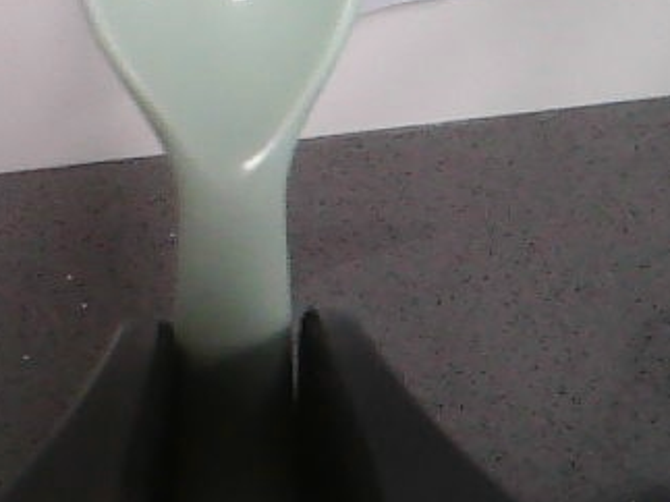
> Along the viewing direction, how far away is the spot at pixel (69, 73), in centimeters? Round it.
Around 58 centimeters.
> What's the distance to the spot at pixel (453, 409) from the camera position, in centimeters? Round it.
It's 55 centimeters away.
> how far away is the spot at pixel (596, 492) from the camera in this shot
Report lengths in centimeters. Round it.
Depth: 53 centimeters.
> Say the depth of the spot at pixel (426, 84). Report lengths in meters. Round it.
The depth is 0.66 meters.
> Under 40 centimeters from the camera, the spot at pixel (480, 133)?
No.
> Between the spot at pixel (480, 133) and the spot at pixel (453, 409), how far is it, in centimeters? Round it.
It comes to 21 centimeters.
